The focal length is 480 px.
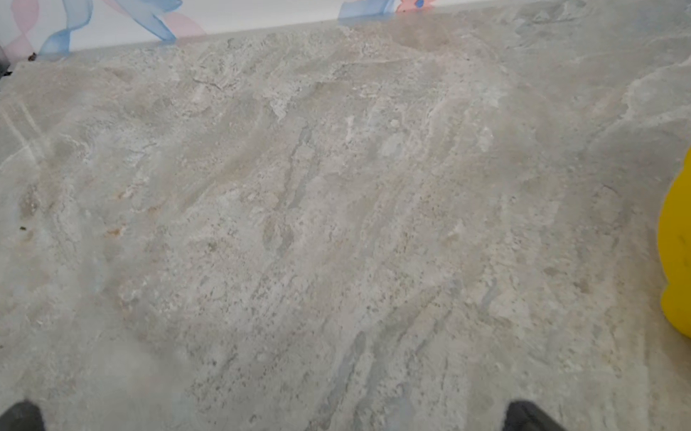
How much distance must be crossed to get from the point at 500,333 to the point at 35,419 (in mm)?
194

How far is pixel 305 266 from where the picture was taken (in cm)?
25.9

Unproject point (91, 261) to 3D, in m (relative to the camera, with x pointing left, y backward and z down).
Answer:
(0.149, -0.265, 0.025)

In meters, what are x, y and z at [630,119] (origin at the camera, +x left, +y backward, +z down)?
(-0.169, -0.312, -0.057)

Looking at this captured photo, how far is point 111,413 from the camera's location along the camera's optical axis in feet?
0.71

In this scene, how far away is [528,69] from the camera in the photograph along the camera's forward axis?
34.8cm

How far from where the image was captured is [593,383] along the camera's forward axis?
0.726ft

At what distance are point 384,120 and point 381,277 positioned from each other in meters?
0.12

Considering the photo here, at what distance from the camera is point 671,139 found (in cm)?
30.1

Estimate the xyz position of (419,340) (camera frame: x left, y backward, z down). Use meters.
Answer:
(-0.031, -0.234, 0.052)

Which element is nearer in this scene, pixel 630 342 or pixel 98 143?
pixel 630 342

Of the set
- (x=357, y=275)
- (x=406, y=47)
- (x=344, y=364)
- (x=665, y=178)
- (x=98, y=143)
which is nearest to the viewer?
(x=344, y=364)

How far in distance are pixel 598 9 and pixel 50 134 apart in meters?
0.44

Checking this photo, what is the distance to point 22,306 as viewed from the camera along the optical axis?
0.25 metres

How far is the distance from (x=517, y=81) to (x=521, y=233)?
4.93 inches

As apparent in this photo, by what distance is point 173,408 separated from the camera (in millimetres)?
217

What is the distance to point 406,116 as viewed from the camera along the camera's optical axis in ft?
1.07

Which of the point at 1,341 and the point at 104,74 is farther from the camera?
the point at 104,74

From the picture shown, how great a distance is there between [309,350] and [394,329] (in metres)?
0.04

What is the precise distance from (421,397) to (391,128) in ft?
0.53

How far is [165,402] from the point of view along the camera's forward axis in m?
0.22

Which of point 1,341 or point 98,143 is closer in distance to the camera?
point 1,341

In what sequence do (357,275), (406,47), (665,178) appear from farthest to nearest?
(406,47)
(665,178)
(357,275)
